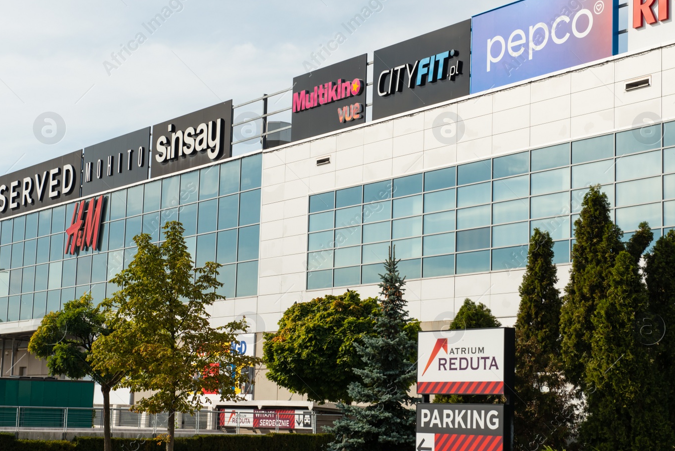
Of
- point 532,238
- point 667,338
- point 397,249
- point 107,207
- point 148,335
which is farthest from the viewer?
point 107,207

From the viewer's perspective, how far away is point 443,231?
114 ft

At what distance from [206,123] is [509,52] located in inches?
777

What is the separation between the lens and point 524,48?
33048 millimetres

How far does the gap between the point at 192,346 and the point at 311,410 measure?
1698 centimetres

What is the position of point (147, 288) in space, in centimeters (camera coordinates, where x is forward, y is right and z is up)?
(2207, -500, -167)

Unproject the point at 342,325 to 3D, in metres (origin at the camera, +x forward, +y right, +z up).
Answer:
(30.10, 0.18, -3.59)

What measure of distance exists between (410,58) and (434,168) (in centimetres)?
538

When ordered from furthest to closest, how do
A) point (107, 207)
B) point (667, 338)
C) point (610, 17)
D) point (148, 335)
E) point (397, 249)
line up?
point (107, 207) → point (397, 249) → point (610, 17) → point (148, 335) → point (667, 338)

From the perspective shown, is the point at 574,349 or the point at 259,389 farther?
the point at 259,389

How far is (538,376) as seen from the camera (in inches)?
643

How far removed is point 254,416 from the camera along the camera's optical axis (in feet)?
129

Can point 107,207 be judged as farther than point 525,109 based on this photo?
Yes

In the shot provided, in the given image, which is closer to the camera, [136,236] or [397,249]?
[136,236]

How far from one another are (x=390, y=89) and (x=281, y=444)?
53.3 ft

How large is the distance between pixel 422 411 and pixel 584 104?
61.0 ft

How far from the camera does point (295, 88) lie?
42.6 m

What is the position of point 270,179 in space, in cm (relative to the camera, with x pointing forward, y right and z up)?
(4297, -343, 238)

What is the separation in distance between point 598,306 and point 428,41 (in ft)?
76.6

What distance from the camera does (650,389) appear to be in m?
14.6

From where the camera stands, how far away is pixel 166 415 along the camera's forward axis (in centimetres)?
4015

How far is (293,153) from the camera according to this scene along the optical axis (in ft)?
138

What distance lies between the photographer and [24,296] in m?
56.7
